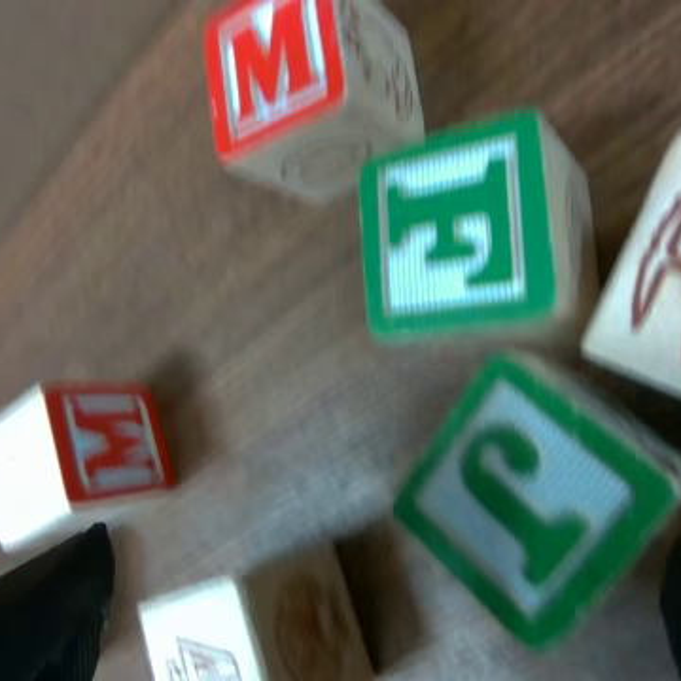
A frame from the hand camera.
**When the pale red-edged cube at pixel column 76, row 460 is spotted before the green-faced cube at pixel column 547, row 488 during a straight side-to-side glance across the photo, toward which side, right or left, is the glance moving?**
right

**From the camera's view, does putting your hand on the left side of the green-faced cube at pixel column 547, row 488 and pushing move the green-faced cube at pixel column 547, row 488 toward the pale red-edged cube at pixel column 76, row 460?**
no

